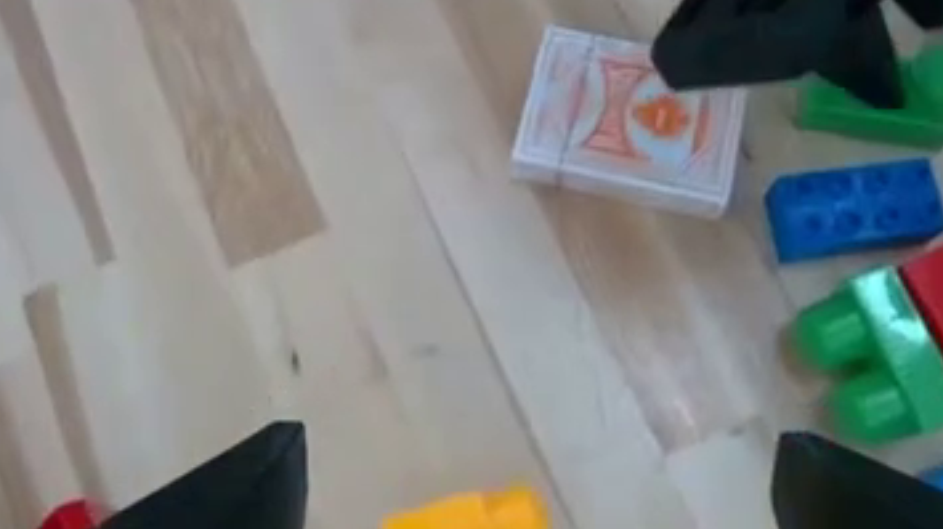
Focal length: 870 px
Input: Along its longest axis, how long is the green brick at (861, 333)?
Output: 5.9 centimeters
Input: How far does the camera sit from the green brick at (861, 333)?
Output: 32.9 centimeters
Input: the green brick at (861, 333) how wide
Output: 3.8 centimeters
